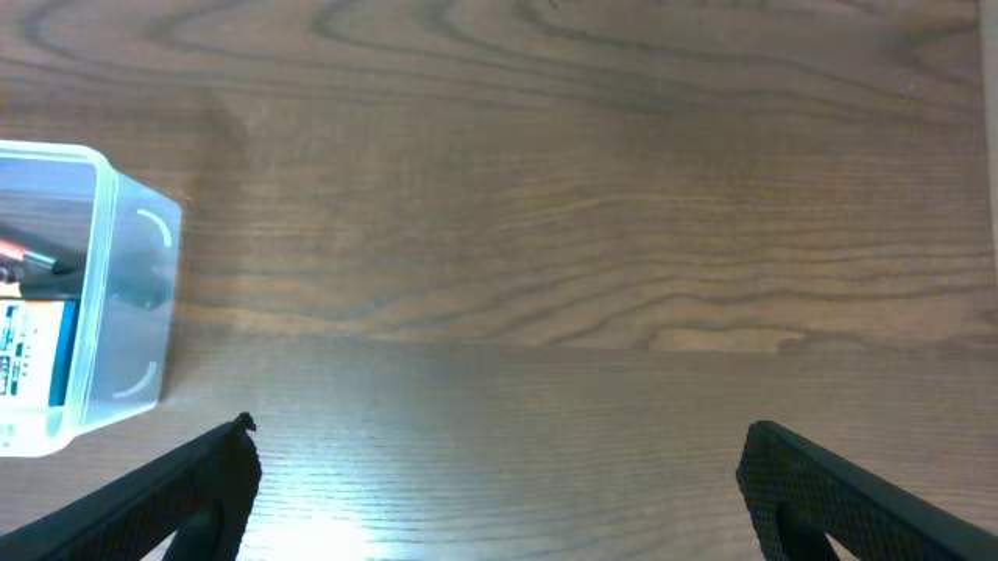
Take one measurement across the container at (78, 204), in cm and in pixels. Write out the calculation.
Physical size ≈ 17.0 cm
Opposite edges: (91, 150), (91, 429)
Size in pixels = 429 - 150 = 279 px
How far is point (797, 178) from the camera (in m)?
0.411
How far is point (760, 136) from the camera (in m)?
0.414
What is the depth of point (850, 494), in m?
0.069
